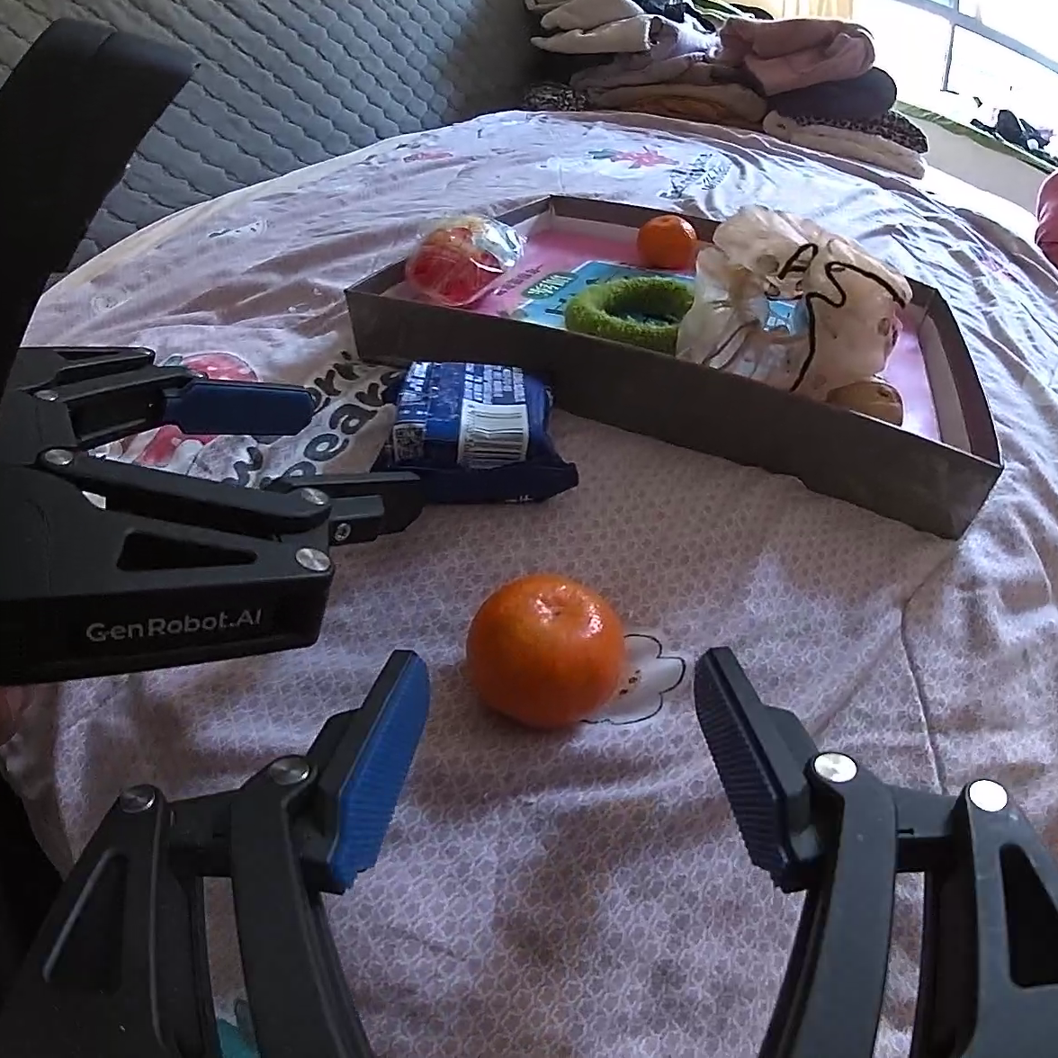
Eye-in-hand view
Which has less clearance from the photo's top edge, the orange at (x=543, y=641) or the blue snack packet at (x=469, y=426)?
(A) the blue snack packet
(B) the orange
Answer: A
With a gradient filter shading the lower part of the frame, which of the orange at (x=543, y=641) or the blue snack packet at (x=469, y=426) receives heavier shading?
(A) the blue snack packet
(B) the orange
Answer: B
